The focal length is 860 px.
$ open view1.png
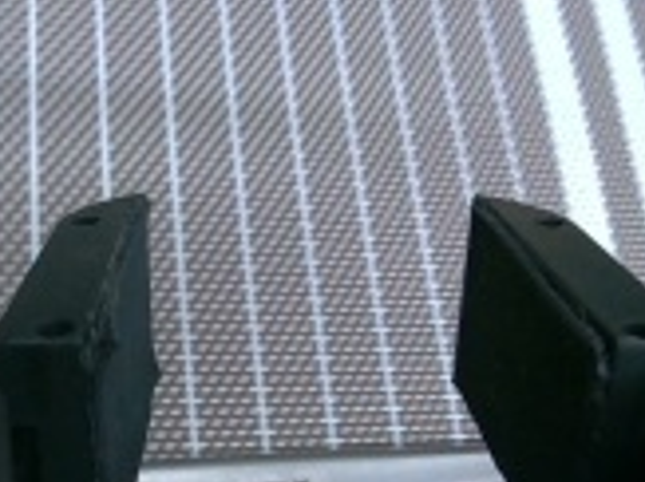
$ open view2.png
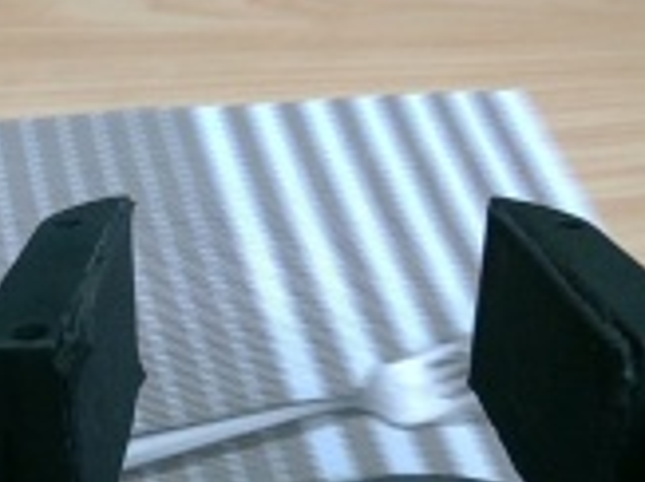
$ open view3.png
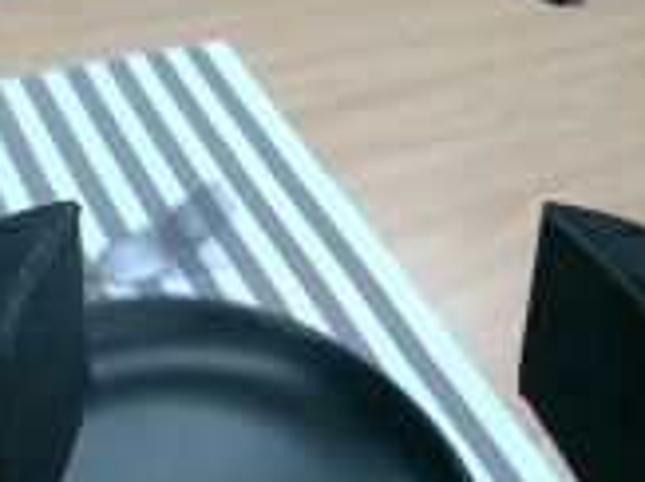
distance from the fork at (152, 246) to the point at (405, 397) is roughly 13 cm
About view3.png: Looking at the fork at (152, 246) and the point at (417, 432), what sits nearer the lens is the point at (417, 432).
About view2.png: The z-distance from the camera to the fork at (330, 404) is 27 cm.
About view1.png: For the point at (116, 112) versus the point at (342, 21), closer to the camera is the point at (116, 112).
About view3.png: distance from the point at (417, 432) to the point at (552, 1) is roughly 37 cm
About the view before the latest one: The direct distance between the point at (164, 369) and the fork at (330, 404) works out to 5 cm.
